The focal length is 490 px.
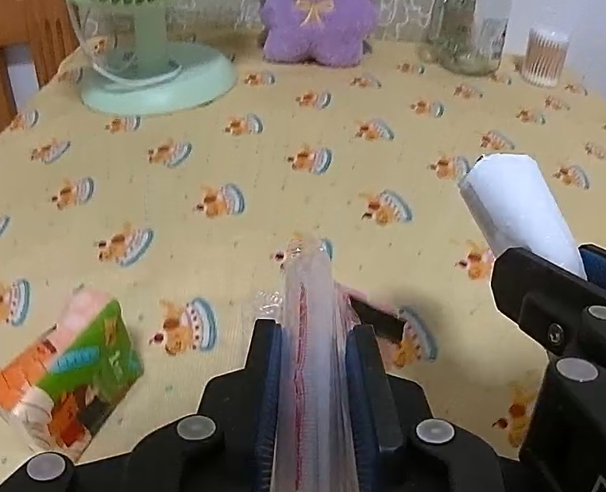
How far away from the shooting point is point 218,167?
1.239ft

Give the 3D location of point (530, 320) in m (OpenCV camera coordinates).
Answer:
(0.055, 0.019, 0.110)

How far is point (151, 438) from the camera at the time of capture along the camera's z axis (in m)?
0.078

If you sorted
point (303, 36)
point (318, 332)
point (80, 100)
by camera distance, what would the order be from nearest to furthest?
point (318, 332), point (80, 100), point (303, 36)

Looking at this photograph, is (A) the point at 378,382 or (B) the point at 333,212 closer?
(A) the point at 378,382

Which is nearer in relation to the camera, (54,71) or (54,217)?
(54,217)

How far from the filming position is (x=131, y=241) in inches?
12.15

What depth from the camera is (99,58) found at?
0.488m

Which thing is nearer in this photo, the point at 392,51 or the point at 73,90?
the point at 73,90

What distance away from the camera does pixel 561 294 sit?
0.106m

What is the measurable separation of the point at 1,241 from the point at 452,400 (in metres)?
0.305

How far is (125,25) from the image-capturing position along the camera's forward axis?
1.999 ft

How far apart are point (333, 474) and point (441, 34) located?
0.576 m

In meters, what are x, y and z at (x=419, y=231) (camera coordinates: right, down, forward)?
(0.079, -0.009, 0.327)

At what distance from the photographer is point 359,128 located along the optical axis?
43.4 cm

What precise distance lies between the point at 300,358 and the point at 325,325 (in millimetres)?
11

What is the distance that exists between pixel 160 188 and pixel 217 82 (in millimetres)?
182

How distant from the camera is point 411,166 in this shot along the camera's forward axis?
1.278ft

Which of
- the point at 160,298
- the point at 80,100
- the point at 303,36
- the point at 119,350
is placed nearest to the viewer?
the point at 119,350

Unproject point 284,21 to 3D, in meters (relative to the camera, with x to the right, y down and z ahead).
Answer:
(-0.022, -0.259, 0.523)

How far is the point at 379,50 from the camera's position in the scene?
0.608 metres

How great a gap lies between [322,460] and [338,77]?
48.8 cm
